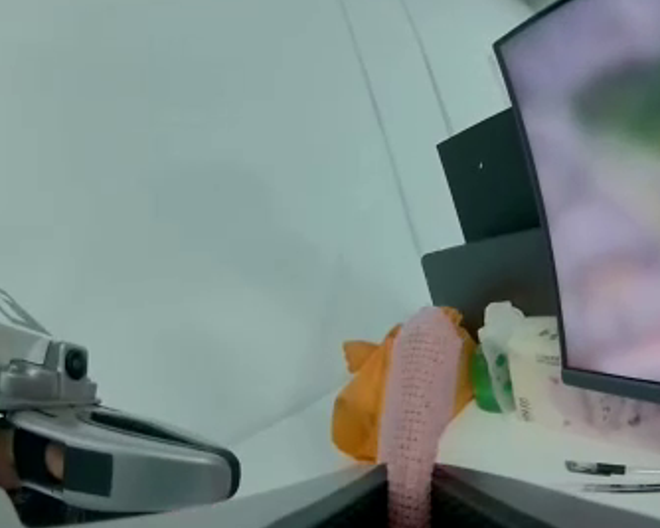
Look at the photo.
Tell me which of point (208, 180) and the cloth at (410, 449) sits nearer to the lens.
the cloth at (410, 449)
Point (311, 258) vs point (139, 408): is the first one nearer the camera?
no
I need to know which is nearer the camera, point (172, 347) or point (336, 208).
point (172, 347)
